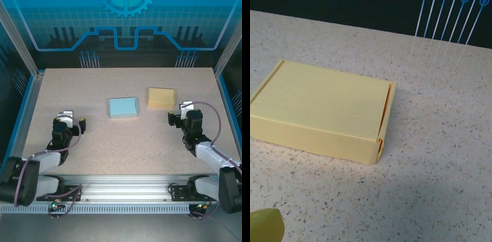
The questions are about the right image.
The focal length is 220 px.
Operator: Give the horizontal offset in the image from the fingertips to the yellow box at <317, 110>. Use mm. Answer in JSON. Positive means right.
Robot: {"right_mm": -79}
Operator: After going 100 mm forward, am I still short of the yellow box at <317, 110>? Answer in JSON.
Robot: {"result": true}
